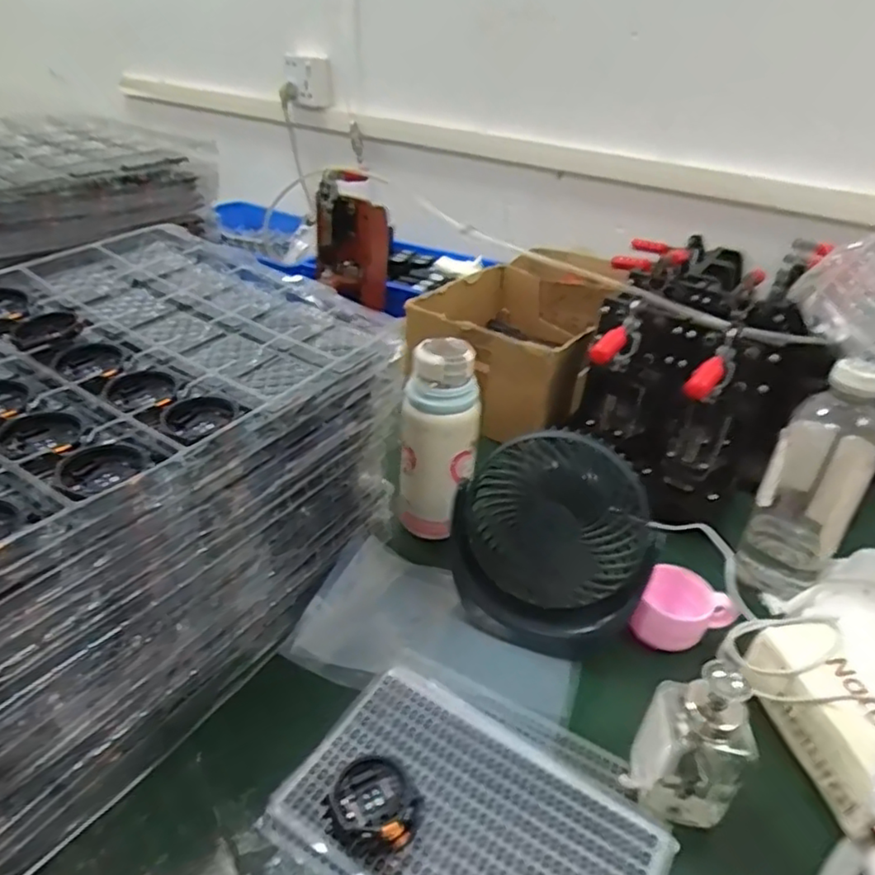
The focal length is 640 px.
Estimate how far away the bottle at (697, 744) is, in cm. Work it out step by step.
Edge pixels: (728, 665), (661, 819)
Real span ≈ 10.9 cm
Span in pixels = √((728 − 661)² + (819 − 665)²) = 168 px
Depth = focal length × real span ÷ span in pixels = 640 × 10.9 ÷ 168 = 41.5 cm
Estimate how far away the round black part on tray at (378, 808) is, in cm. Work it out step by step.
Edge pixels: (371, 754), (371, 863)
Real span ≈ 6.9 cm
Span in pixels = 863 − 754 = 109 px
Depth = focal length × real span ÷ span in pixels = 640 × 6.9 ÷ 109 = 40.5 cm
